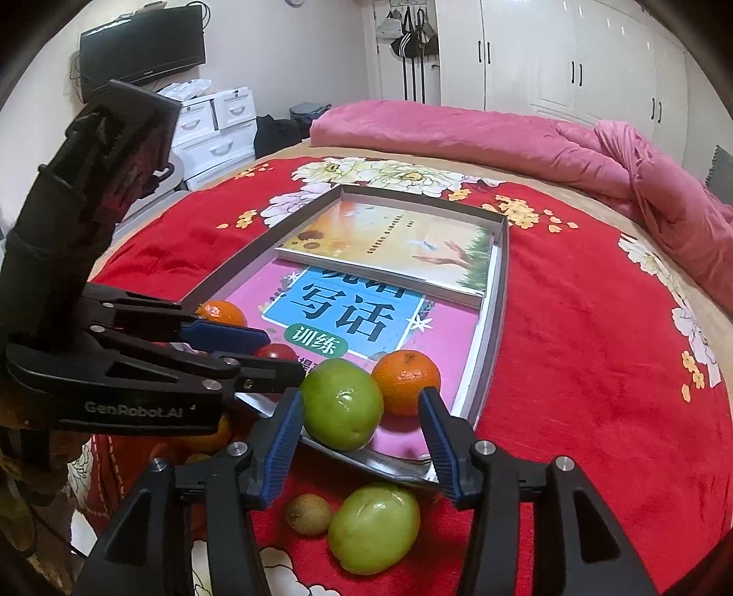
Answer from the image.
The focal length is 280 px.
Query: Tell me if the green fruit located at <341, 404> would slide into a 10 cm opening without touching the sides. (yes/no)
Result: Yes.
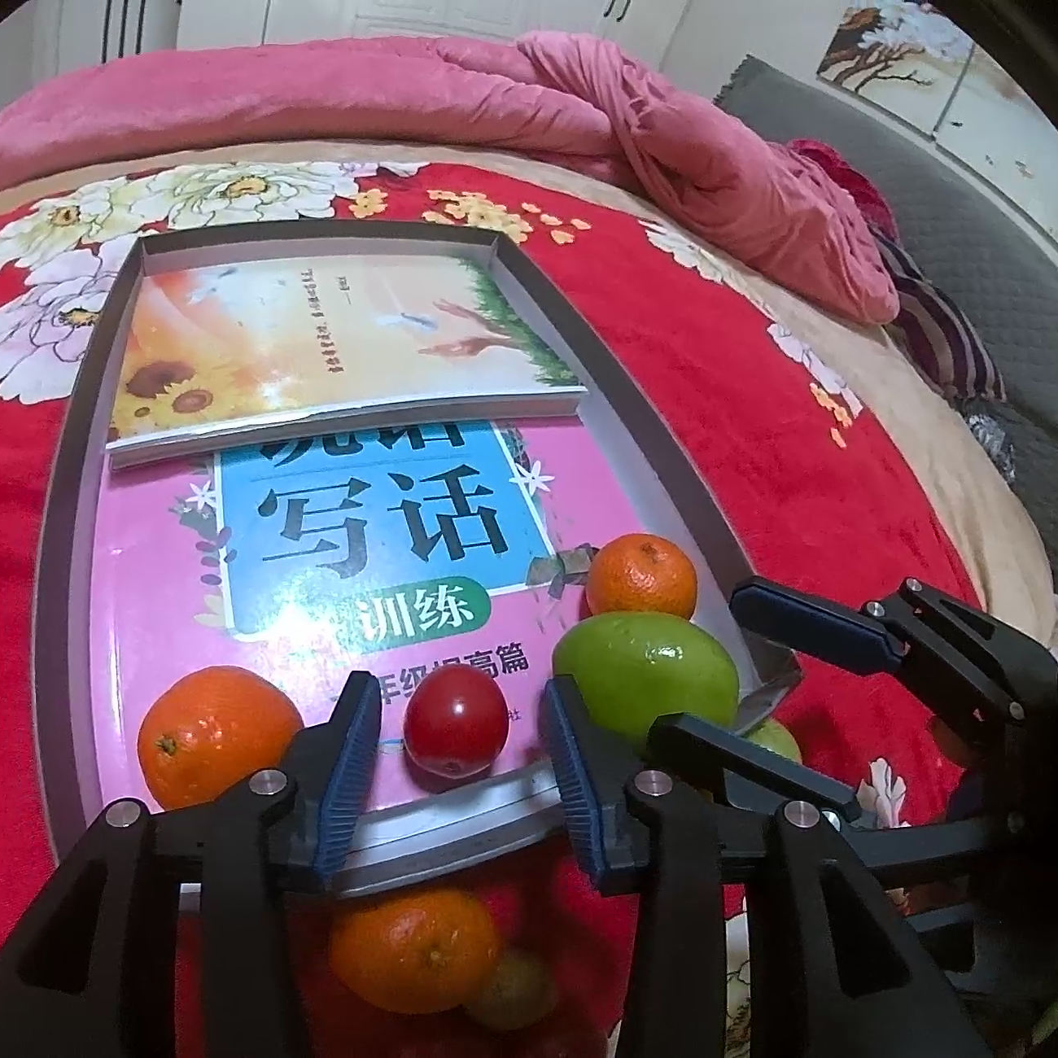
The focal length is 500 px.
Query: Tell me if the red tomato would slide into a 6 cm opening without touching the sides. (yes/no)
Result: Yes.
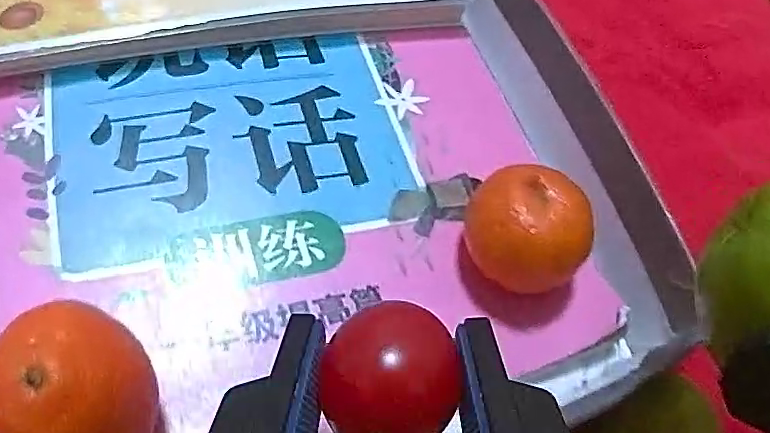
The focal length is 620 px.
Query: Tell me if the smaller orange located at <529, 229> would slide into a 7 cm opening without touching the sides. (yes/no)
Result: Yes.
